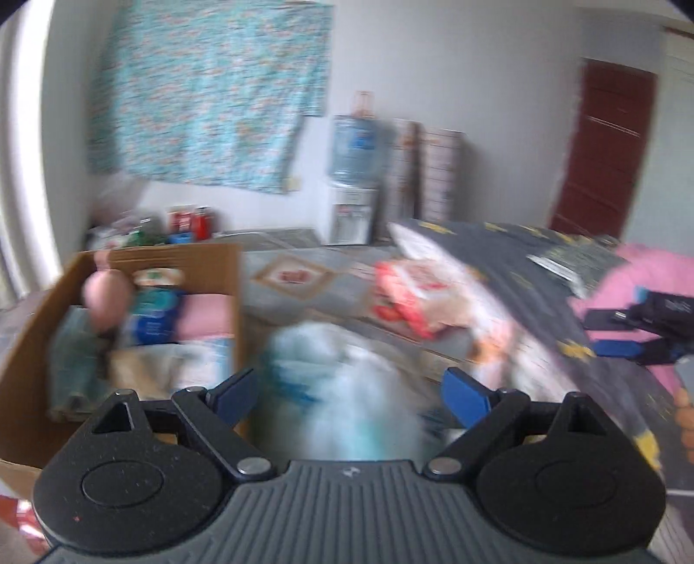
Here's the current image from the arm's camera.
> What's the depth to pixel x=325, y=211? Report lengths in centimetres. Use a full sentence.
Pixel x=325, y=211 sits 183.5 cm from the camera.
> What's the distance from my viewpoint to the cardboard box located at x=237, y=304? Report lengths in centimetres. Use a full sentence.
The cardboard box located at x=237, y=304 sits 35.0 cm from the camera.
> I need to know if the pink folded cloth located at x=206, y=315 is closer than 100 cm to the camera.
Yep.
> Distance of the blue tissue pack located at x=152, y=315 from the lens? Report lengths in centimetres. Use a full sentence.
The blue tissue pack located at x=152, y=315 has a depth from the camera of 40.2 cm.
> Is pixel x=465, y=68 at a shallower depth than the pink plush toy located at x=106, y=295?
Nope.
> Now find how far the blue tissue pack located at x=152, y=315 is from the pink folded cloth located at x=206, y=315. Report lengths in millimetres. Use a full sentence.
Measured point to point, the pink folded cloth located at x=206, y=315 and the blue tissue pack located at x=152, y=315 are 85 mm apart.
